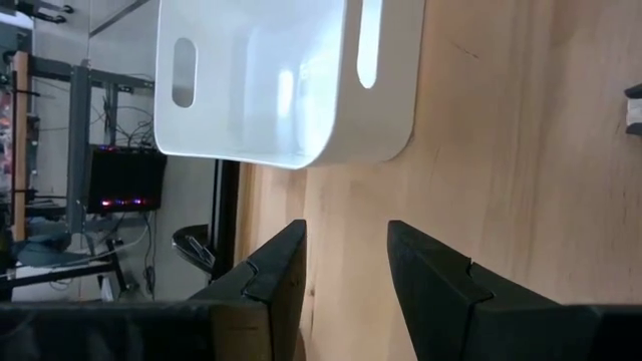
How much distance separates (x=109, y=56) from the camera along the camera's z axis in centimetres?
340.9

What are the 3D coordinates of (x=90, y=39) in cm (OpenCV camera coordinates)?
(-270.0, -167.1, 372.7)

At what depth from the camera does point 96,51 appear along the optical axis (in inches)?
142.70

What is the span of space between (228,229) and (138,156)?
2.441 metres

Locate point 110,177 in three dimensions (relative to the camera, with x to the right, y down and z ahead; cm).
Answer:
(-153.4, -4.0, 232.5)

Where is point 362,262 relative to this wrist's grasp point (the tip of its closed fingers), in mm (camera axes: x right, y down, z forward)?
(17, 35, 112)

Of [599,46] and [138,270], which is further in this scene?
[138,270]

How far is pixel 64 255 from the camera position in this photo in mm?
2565

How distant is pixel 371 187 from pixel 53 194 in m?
3.240

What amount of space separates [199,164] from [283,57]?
6.624ft

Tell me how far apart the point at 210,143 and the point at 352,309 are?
17.8cm

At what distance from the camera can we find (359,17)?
13.3 centimetres

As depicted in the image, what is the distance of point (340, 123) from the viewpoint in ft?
0.442

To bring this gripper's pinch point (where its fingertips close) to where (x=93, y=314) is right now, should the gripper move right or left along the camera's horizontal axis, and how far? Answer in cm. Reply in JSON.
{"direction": "left", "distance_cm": 3.5}

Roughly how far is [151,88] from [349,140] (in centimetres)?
299.4

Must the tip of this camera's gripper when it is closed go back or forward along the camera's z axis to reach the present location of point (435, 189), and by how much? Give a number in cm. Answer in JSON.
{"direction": "forward", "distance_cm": 7.7}

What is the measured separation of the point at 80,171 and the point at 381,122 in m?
2.751

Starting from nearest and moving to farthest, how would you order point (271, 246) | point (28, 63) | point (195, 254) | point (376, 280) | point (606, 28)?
point (271, 246), point (606, 28), point (376, 280), point (195, 254), point (28, 63)

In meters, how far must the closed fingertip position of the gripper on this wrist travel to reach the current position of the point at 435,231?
0.095

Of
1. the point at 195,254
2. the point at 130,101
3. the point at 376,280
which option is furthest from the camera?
the point at 130,101

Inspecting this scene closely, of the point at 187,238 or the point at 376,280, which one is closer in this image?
the point at 376,280

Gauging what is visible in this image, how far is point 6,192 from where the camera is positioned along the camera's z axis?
2.216 meters

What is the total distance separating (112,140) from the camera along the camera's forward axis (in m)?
2.636

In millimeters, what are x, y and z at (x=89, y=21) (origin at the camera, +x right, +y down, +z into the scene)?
(-2627, -1822, 3611)

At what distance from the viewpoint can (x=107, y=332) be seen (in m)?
0.035

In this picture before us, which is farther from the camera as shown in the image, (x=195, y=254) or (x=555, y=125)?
(x=195, y=254)

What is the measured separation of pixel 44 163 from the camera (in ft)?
8.253
